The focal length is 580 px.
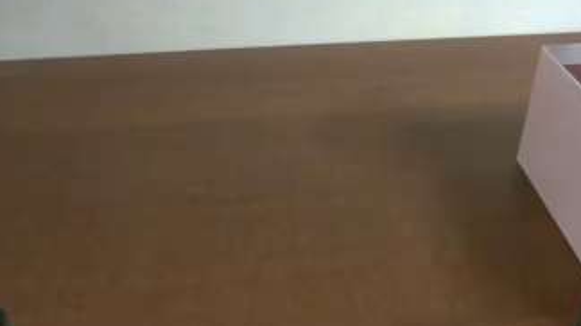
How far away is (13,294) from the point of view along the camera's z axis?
1.110 ft

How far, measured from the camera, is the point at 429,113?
0.49 m

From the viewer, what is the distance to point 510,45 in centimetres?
60.3

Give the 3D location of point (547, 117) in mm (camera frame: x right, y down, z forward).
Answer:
(170, -30, 379)

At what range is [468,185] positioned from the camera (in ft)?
1.34

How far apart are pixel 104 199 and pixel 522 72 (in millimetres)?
396

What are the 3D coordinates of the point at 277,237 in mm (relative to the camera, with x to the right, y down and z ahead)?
(-8, 46, 370)

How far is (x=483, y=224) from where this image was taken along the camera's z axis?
37.3 centimetres

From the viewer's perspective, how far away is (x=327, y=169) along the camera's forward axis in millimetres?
430

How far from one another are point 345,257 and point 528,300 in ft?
0.34

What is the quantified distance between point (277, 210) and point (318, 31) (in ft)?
0.94

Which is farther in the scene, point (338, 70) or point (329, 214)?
point (338, 70)

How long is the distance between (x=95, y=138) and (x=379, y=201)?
0.24 meters

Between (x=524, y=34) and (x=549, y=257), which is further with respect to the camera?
(x=524, y=34)

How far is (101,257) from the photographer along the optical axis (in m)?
0.36

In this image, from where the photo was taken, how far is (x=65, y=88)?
55.6cm

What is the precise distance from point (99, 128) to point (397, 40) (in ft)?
1.07

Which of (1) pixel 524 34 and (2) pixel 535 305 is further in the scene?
(1) pixel 524 34

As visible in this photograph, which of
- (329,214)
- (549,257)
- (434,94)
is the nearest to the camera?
(549,257)

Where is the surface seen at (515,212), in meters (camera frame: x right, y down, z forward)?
(0.148, 0.032, 0.382)

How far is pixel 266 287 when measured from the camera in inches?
13.24

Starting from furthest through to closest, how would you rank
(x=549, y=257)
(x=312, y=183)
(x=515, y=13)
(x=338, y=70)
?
(x=515, y=13) → (x=338, y=70) → (x=312, y=183) → (x=549, y=257)

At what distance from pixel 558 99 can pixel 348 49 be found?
11.07 inches
